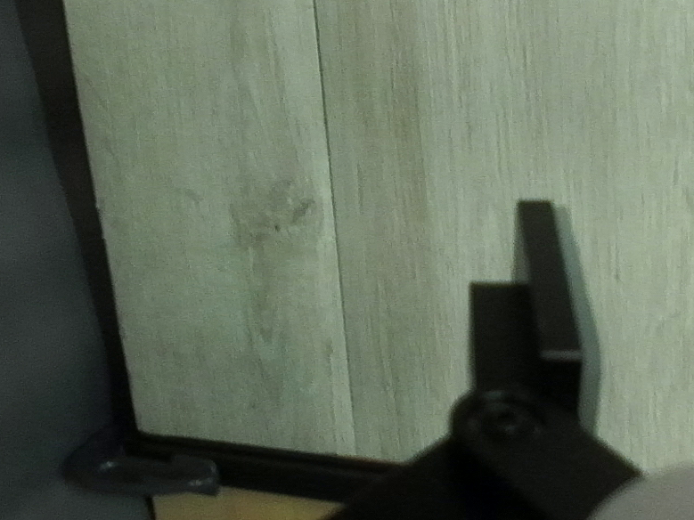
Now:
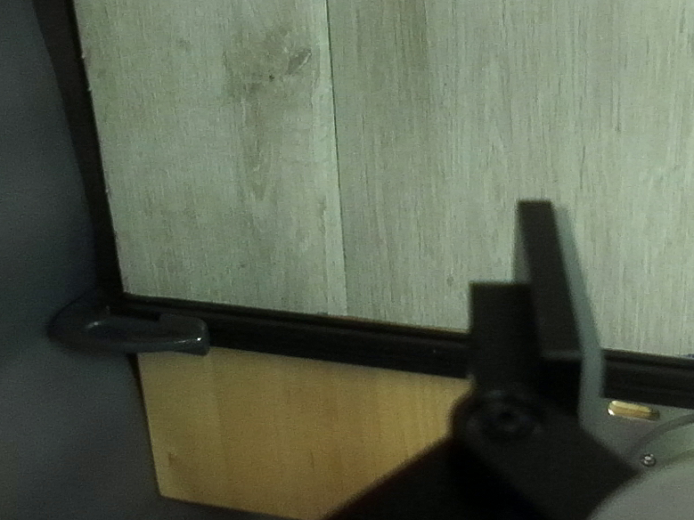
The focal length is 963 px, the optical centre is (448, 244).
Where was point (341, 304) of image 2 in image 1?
[350, 445]
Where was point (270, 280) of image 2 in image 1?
[280, 420]
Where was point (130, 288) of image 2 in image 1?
[144, 427]
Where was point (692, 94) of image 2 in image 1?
[689, 244]
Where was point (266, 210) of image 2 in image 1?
[275, 353]
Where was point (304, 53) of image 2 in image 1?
[307, 204]
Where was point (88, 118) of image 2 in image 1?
[103, 264]
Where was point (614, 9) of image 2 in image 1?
[608, 162]
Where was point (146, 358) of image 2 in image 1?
[160, 499]
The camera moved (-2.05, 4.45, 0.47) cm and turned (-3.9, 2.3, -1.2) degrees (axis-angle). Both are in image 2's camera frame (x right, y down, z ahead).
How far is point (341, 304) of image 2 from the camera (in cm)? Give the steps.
Same point in image 1: (350, 445)
Lens distortion: small
Corrected for the turn = (350, 445) rotated by (3.9, -2.3, 1.2) degrees = (309, 376)
Parallax in y = 376 - 304 = 72 px
Pixels from centre = 376 - 244 = 132 px
Depth = (focal length * move down - pixels from centre * move ahead) / parallax = (963 * 4.45 - 132 * 0.47) / 72 = (4285.35 - 62.04) / 72 = 4223.31 / 72 = 58.7 cm
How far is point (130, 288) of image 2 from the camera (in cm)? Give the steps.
Same point in image 1: (144, 427)
Lens distortion: small
Corrected for the turn = (144, 427) rotated by (3.9, -2.3, 1.2) degrees = (101, 355)
Parallax in y = 355 - 288 = 67 px
Pixels from centre = 355 - 244 = 111 px
Depth = (focal length * move down - pixels from centre * move ahead) / parallax = (963 * 4.45 - 111 * 0.47) / 67 = (4285.35 - 52.17) / 67 = 4233.18 / 67 = 63.2 cm
